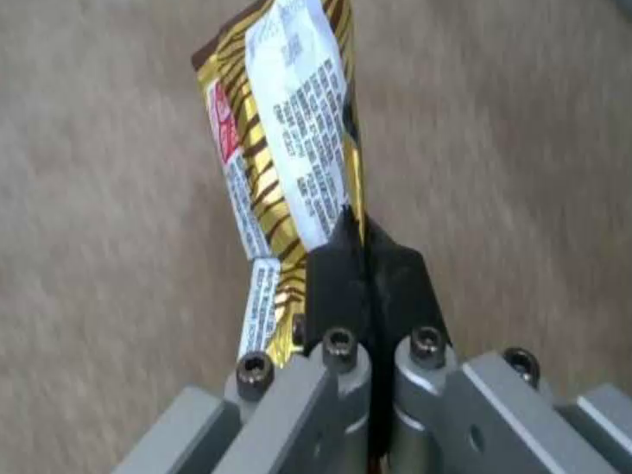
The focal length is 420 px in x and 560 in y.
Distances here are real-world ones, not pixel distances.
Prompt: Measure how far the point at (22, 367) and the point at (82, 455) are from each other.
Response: Approx. 6.0 cm

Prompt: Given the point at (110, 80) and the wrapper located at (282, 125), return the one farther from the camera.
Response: The point at (110, 80)

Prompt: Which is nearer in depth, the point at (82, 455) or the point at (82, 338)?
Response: The point at (82, 455)

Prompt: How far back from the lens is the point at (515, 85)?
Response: Approx. 29.3 cm

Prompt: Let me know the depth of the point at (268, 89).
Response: Approx. 15.1 cm

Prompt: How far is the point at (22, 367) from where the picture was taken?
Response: Approx. 22.5 cm

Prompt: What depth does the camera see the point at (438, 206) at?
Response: Approx. 24.8 cm

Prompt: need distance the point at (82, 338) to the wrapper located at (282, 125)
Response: Approx. 15.9 cm

